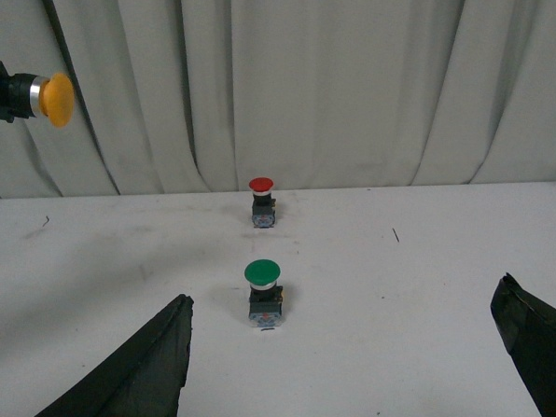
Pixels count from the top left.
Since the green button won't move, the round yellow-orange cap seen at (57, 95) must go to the right in the image to meet it.
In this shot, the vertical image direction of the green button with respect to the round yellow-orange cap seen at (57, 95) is down.
